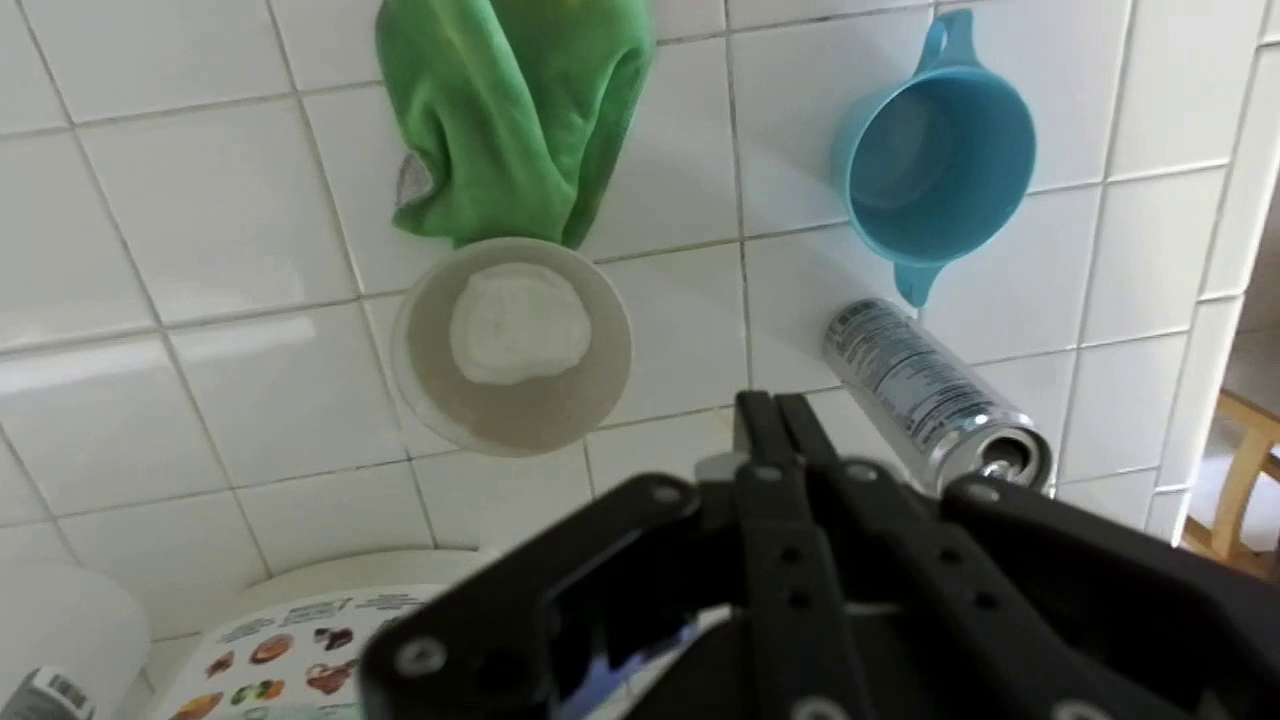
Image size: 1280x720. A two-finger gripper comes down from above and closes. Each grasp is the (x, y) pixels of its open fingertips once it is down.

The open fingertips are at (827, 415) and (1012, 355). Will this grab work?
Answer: No

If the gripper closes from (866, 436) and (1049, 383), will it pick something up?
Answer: Yes

